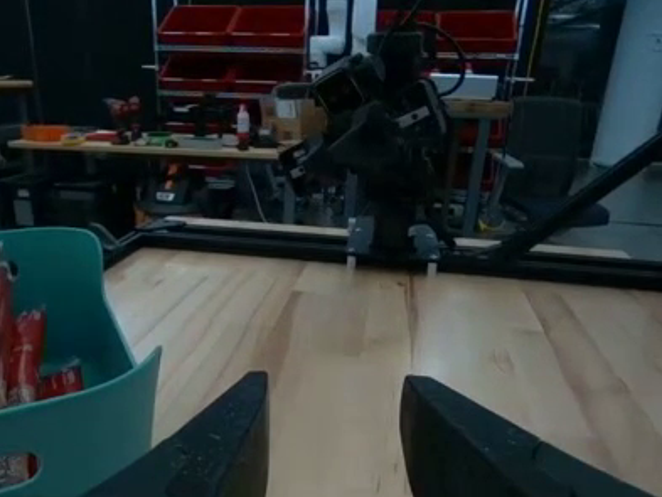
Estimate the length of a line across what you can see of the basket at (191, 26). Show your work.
Actual size ≈ 45.1 cm
Edges: (160, 25), (229, 25)
Size in the image = 229 - 160 = 69 px
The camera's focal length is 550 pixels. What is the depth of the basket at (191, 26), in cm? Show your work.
Distance from the camera = focal length × actual size / size in the image = 550 × 45.1 / 69 = 359.5 cm
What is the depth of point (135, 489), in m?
0.062
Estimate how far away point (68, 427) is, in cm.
23.2
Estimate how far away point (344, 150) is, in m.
0.521
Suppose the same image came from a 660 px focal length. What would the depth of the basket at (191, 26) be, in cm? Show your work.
Distance from the camera = focal length × actual size / size in the image = 660 × 45.1 / 69 = 431.4 cm
